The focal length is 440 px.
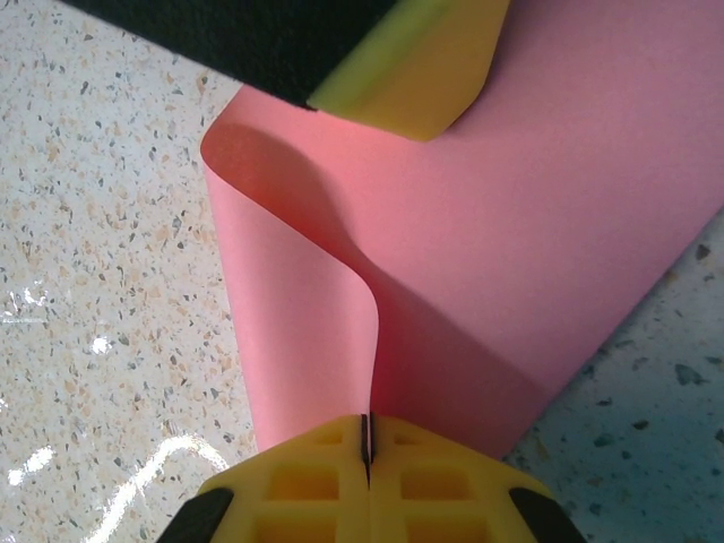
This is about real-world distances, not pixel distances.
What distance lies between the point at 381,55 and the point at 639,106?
1.93 inches

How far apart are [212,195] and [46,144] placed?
0.240ft

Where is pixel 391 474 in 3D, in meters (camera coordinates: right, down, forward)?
(0.004, 0.030, 0.067)

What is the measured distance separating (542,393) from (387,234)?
0.143 ft

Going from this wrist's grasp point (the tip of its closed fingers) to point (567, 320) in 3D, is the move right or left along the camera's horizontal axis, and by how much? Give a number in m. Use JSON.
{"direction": "right", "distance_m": 0.036}

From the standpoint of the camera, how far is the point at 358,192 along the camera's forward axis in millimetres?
96

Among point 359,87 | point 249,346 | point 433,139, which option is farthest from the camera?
point 249,346

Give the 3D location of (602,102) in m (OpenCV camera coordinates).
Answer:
(0.041, -0.030, 0.076)

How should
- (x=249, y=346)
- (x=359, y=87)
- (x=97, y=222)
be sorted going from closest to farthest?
1. (x=359, y=87)
2. (x=249, y=346)
3. (x=97, y=222)

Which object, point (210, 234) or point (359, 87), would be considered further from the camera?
point (210, 234)

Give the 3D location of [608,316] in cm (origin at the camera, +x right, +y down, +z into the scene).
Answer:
(4.4, 0.7, 7.9)

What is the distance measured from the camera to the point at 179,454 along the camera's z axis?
0.13m

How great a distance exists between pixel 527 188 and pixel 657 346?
0.04 meters

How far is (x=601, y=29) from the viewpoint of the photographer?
7.5 cm

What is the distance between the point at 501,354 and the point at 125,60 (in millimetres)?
128

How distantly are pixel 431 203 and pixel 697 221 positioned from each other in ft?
0.15

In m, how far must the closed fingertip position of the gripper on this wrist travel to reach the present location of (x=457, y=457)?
0.03

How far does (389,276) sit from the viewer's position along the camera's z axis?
9.5cm

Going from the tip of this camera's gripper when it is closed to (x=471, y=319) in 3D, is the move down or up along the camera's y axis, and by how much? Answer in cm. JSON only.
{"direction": "up", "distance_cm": 2.6}

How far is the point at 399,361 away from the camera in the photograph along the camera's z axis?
3.75 inches

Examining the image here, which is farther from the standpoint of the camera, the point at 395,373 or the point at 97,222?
the point at 97,222

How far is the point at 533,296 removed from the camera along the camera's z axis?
0.08 metres

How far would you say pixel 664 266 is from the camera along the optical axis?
2.94 inches

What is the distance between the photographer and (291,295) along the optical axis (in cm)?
10.4

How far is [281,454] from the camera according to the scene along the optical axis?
73 millimetres

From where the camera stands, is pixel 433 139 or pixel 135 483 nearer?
pixel 433 139

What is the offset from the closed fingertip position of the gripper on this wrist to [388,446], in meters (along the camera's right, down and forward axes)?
(0.003, -0.005, -0.017)
